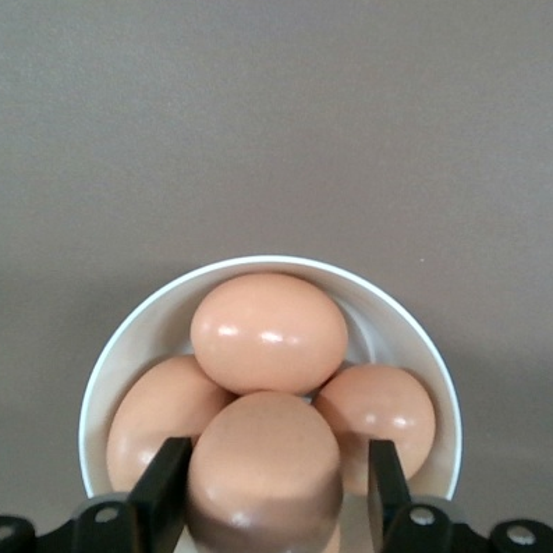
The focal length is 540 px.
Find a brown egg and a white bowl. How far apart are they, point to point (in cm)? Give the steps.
Brown egg: pixel (268, 330), depth ≈ 15.8 cm
White bowl: pixel (386, 335), depth ≈ 18.8 cm
Difference across the image ≈ 3.9 cm
Depth difference = 18.8 - 15.8 = 3.0 cm
Total distance = √(difference across the image² + depth difference²) = √(3.9² + 3.0²) = 4.9 cm
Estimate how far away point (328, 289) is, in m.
0.18
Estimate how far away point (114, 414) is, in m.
0.17
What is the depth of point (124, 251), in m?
0.21
